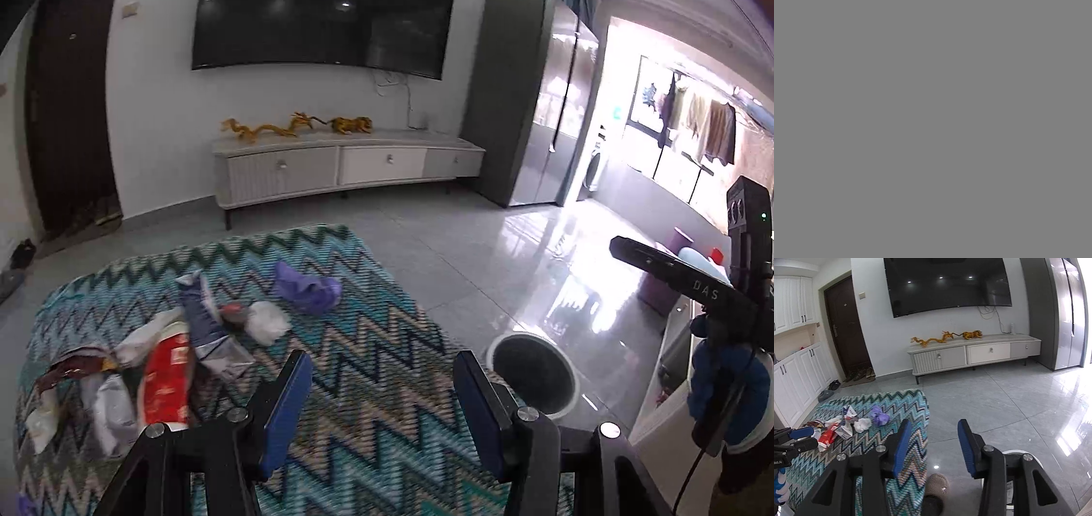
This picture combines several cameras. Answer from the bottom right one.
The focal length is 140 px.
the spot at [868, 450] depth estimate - 317 millimeters.
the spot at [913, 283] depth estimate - 1229 millimeters.
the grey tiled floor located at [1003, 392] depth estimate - 1186 millimeters.
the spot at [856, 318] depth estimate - 1932 millimeters.
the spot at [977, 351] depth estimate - 1471 millimeters.
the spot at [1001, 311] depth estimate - 1476 millimeters.
